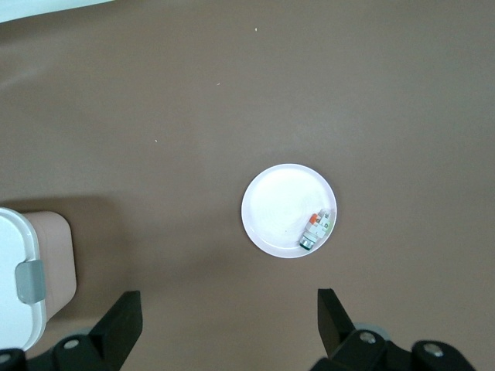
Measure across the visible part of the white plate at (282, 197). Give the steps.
Real size ~ 18.4 cm
Opposite edges: (288, 164), (288, 257)
Apparent size = 257 - 164 = 93 px
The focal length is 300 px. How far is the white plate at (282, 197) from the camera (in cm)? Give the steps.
Depth = focal length * real size / apparent size = 300 * 18.4 / 93 = 59.4 cm
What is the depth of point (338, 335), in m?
0.11
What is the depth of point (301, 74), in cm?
58.6
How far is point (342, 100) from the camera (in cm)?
58.6
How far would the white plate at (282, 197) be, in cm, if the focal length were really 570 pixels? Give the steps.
Depth = focal length * real size / apparent size = 570 * 18.4 / 93 = 112.8 cm
